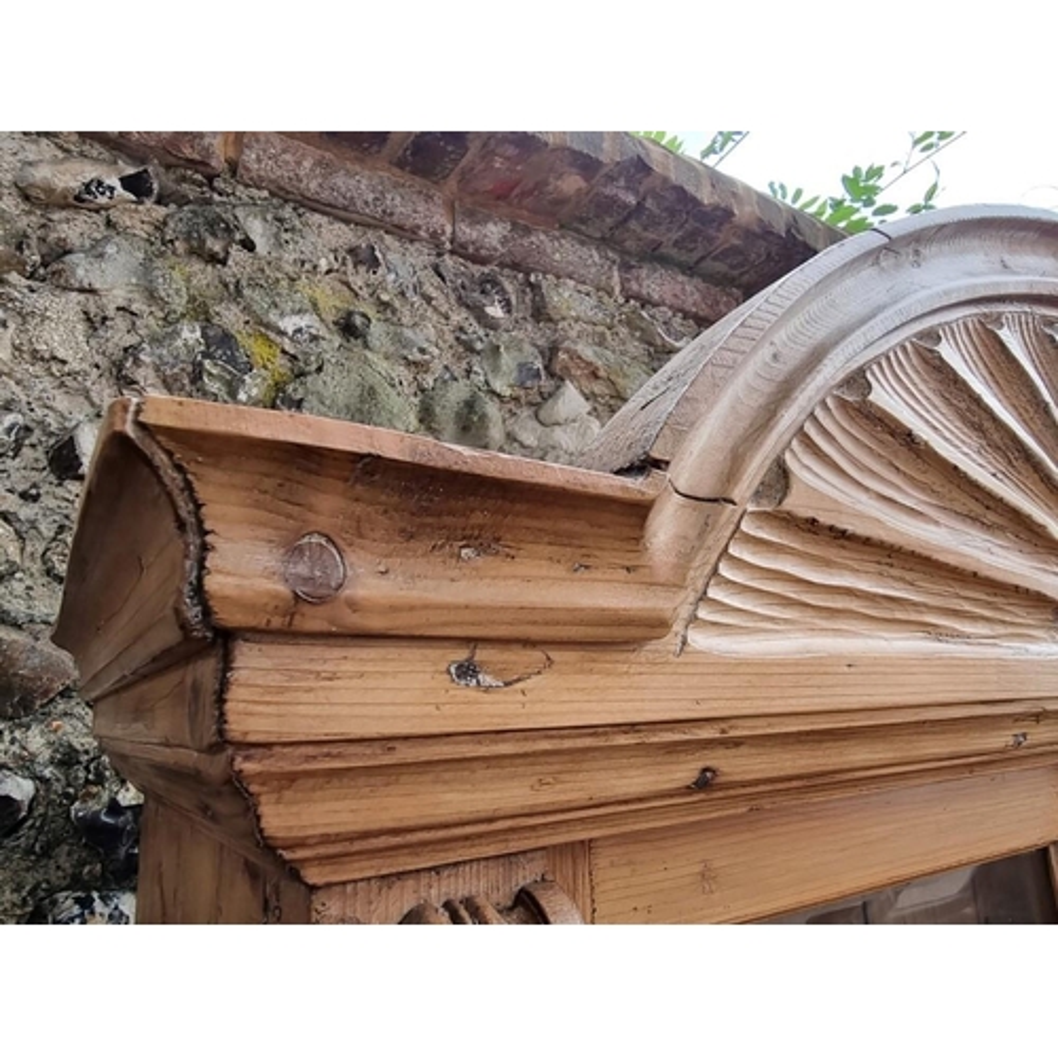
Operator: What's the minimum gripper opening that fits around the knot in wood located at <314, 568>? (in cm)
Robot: 2.4 centimeters.
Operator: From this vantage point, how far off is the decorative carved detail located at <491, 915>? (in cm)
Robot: 53.1 centimeters.
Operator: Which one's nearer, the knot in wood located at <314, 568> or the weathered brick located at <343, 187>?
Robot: The knot in wood.
